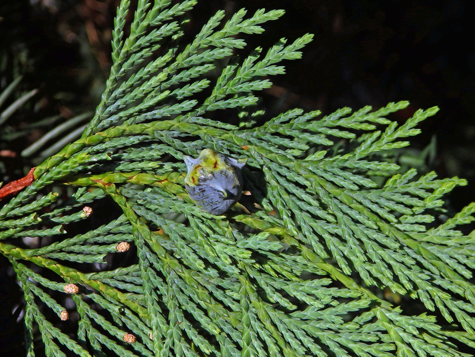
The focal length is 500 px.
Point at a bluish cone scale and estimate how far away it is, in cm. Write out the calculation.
Position in the image: (213, 181)
Edge pixels: (203, 149), (225, 212)
Size in the image = sqrt((225 - 203)^2 + (212 - 149)^2) = 67 px
Physical size ≈ 1.1 cm
Depth = focal length * physical size / size in the image = 500 * 1.1 / 67 = 8.2 cm
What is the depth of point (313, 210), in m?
0.098
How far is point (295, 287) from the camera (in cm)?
9.5
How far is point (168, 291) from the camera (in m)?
0.095
